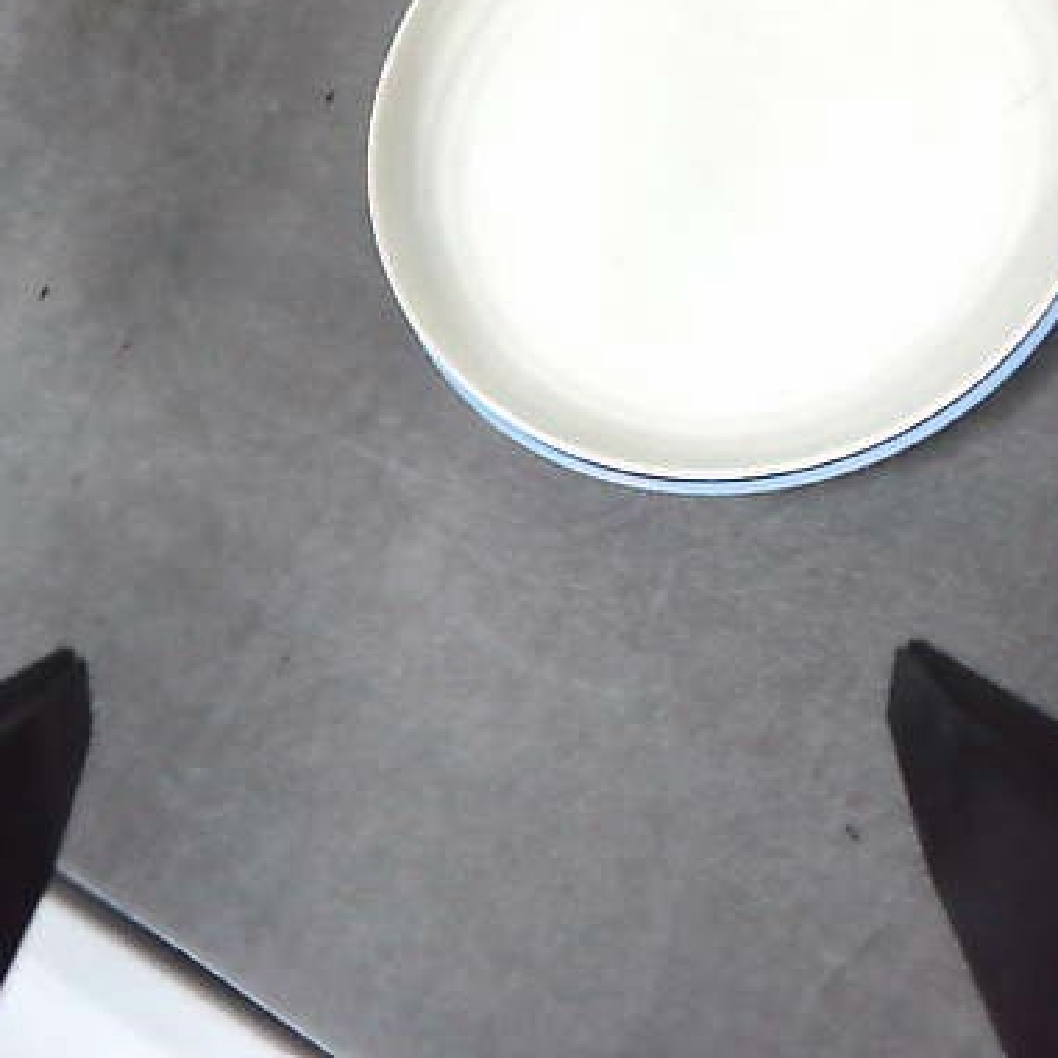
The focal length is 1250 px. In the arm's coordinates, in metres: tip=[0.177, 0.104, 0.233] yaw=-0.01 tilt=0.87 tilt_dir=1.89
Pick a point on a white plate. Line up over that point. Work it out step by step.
White plate: at (747, 126)
Spot straight below the gripper: (800, 865)
Offset right in the picture ≈ 0.006 m, ignoring height (the point only appears left of the landing spot because of the viewpoint)
Offset up in the picture ≈ 0.209 m
Picture right, in the arm's axes = (cos(yaw), sin(yaw)) = (cos(-0.01), sin(-0.01)) = (1.000, -0.010)
Picture up, in the arm's axes = (-sin(yaw), cos(yaw)) = (0.010, 1.000)
Move = offset right × picture right + offset up × picture up = 0.006 × (1.000, -0.010) + 0.209 × (0.010, 1.000) = (0.008, 0.209) m
Target = tip + move = (0.177, 0.104) + (0.008, 0.209) = (0.185, 0.313) m
Distance to move = √(0.008² + 0.209²) = 0.209 m
Already lined up (within 0.02 m)? 0.209 ≥ 0.02, so no
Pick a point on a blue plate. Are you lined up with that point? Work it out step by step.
Blue plate: at (778, 480)
Spot straight below the gripper: (800, 865)
Offset right in the picture ≈ 0.006 m
Offset up in the picture ≈ 0.091 m
Picture right, in the arm's axes = (cos(yaw), sin(yaw)) = (cos(-0.01), sin(-0.01)) = (1.000, -0.010)
Picture up, in the arm's axes = (-sin(yaw), cos(yaw)) = (0.010, 1.000)
Move = offset right × picture right + offset up × picture up = 0.006 × (1.000, -0.010) + 0.091 × (0.010, 1.000) = (0.007, 0.091) m
Target = tip + move = (0.177, 0.104) + (0.007, 0.091) = (0.184, 0.195) m
Distance to move = √(0.007² + 0.091²) = 0.091 m
Lined up (within 0.02 m)? 0.091 ≥ 0.02, so no
